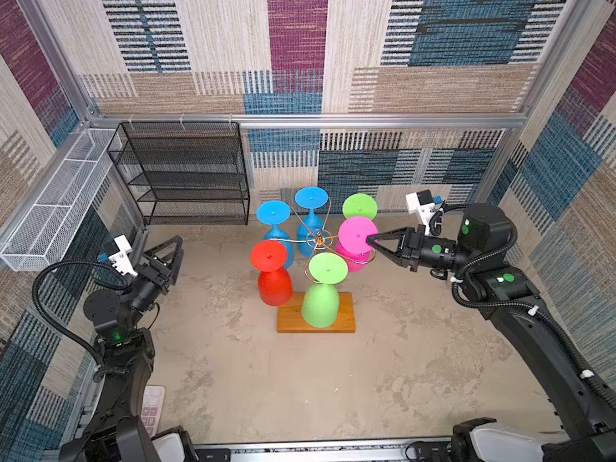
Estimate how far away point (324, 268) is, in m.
0.665
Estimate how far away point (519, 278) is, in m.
0.524
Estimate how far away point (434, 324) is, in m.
0.963
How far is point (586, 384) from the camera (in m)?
0.421
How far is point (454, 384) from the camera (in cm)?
85.9
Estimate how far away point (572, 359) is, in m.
0.440
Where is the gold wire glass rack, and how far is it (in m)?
(320, 238), 0.735 m
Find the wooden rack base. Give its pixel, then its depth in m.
(288, 314), 0.969 m
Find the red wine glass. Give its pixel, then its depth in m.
(269, 257), 0.702 m
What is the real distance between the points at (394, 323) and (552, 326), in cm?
50.8
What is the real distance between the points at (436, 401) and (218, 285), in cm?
66.7
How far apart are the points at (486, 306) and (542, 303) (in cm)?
7.1
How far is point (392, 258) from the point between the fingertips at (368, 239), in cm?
6.2
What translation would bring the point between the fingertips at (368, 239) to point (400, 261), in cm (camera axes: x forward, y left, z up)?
-4.8, -4.7, -4.1
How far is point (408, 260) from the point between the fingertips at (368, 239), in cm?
9.5
